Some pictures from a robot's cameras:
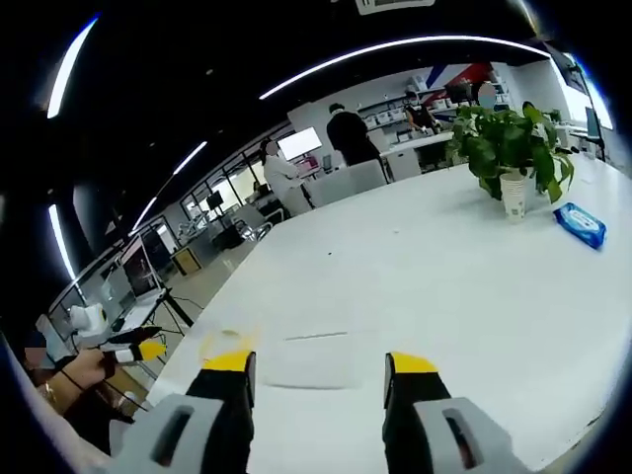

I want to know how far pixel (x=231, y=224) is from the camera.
4.350 m.
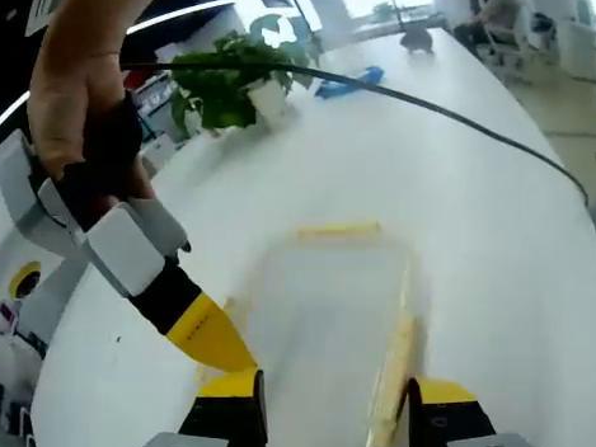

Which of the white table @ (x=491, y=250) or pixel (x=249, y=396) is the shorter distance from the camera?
Pixel (x=249, y=396).
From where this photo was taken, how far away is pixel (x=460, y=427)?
0.052 m.
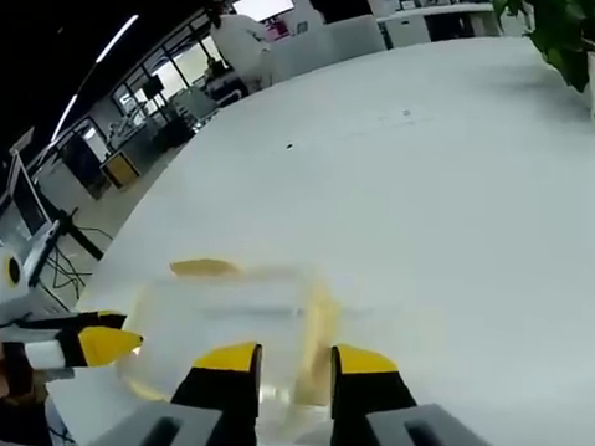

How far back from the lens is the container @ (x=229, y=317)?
0.243 m.
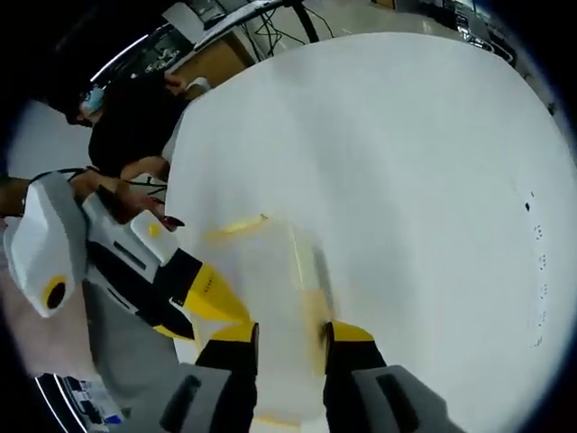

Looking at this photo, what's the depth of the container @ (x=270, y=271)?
0.203 m.
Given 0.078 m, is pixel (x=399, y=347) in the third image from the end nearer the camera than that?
Nope.
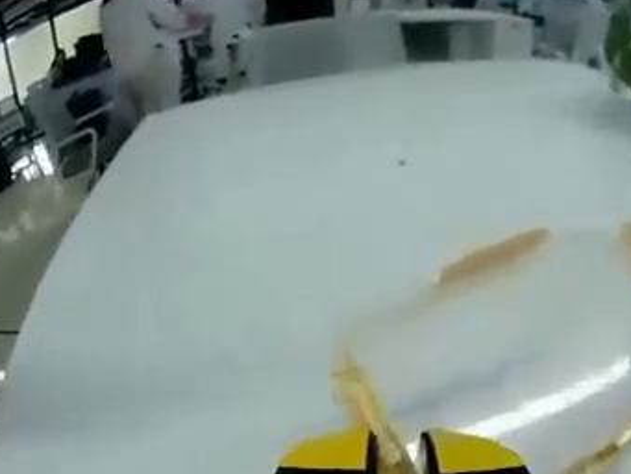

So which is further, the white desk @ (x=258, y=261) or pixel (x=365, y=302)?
The white desk @ (x=258, y=261).
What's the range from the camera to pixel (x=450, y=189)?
0.435 m.
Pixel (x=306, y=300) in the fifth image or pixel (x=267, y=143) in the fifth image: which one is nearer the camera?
Pixel (x=306, y=300) in the fifth image.
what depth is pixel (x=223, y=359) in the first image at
0.089 m.
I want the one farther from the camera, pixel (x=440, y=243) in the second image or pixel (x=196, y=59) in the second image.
Pixel (x=196, y=59) in the second image.
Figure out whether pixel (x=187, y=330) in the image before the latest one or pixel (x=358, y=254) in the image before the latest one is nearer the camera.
Pixel (x=187, y=330) in the image before the latest one.
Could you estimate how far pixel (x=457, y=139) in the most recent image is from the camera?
0.548 m.
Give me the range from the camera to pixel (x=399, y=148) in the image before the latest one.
0.178 m.
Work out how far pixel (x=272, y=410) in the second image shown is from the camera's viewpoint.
0.170 m.
